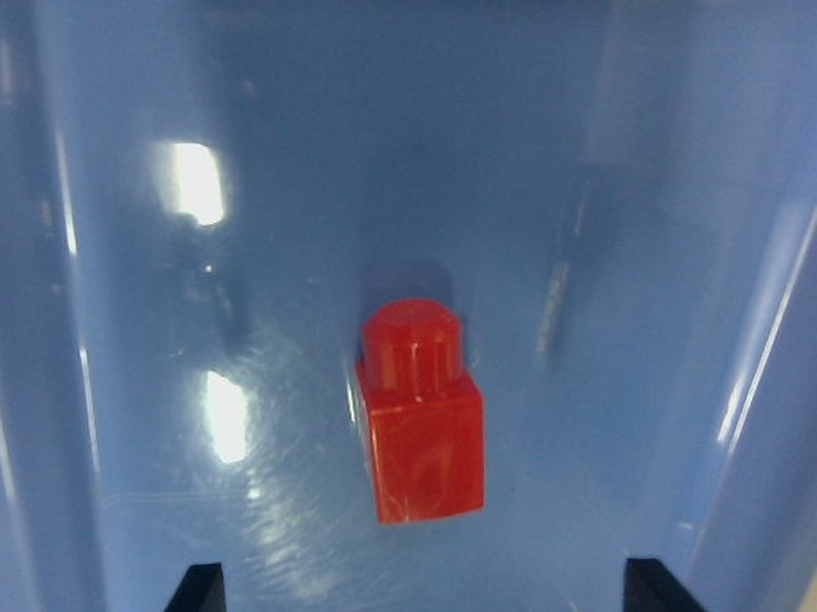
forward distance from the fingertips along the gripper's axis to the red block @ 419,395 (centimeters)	1
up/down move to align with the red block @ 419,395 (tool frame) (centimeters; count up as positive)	4
